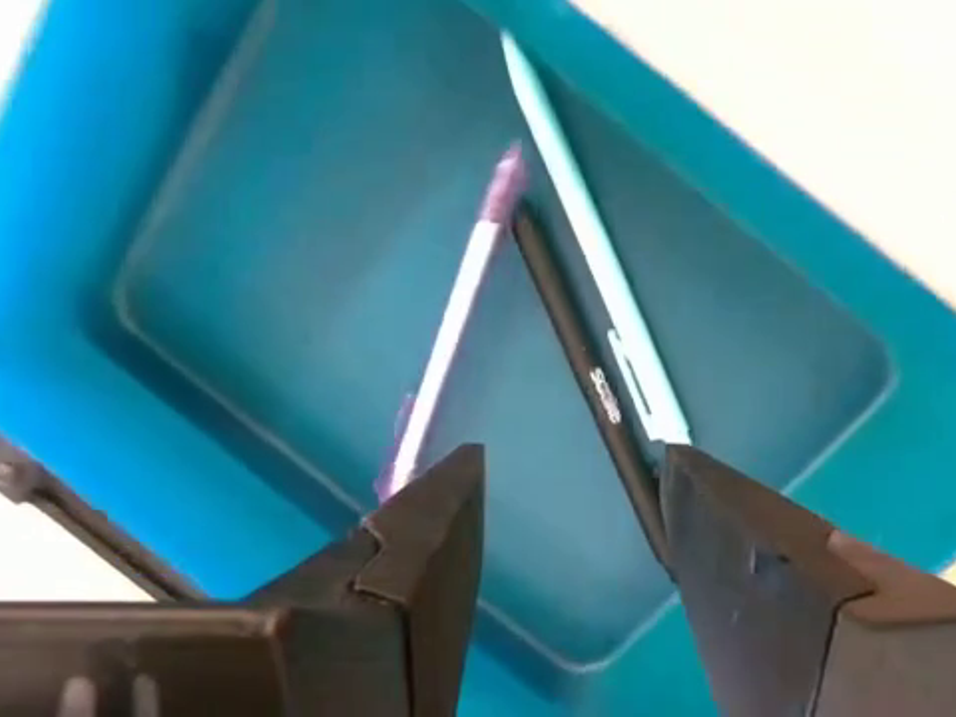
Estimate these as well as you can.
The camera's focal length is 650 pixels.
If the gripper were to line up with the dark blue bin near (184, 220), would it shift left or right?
Left
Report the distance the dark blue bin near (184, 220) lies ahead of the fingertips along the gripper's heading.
Around 13.8 cm
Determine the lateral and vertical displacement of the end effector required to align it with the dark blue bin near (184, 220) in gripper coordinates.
Left by 13.4 cm, up by 2.5 cm
